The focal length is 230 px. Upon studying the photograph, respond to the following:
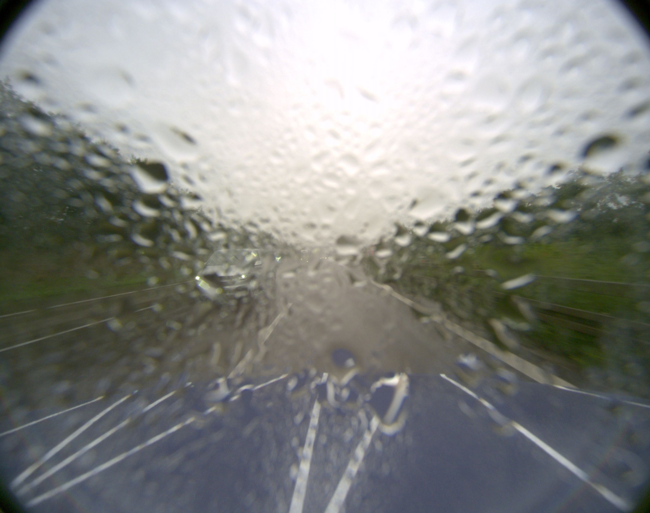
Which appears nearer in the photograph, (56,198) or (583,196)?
(56,198)

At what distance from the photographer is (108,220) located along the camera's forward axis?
20794mm

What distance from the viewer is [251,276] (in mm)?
8244

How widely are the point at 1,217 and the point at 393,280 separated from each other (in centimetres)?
2577

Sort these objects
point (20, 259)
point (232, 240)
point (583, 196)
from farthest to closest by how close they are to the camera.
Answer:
point (232, 240) > point (583, 196) > point (20, 259)

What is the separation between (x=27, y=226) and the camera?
1808 cm

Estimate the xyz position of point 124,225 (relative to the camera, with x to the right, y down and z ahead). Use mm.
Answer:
(-19987, -3328, 22560)

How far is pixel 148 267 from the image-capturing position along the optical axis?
21690 millimetres

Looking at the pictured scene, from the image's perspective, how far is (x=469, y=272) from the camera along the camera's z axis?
852 centimetres

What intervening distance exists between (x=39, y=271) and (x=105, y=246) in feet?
19.9

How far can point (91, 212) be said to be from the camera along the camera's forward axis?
20.3 metres

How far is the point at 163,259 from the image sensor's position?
83.2ft

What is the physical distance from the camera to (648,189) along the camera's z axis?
21305mm

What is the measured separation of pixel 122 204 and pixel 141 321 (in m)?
21.4

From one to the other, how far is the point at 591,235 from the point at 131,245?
48.7 metres

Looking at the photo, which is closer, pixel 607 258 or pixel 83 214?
pixel 607 258

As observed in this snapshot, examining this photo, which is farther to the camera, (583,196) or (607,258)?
(583,196)

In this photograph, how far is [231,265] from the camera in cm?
782

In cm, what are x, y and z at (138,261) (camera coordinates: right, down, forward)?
(-1739, 21, 2117)

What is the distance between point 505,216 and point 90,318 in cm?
5001

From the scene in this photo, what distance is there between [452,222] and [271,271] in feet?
193

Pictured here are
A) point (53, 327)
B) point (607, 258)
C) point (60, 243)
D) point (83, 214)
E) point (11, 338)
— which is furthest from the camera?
point (83, 214)

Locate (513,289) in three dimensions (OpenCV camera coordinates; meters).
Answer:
(3.65, 0.60, 4.45)
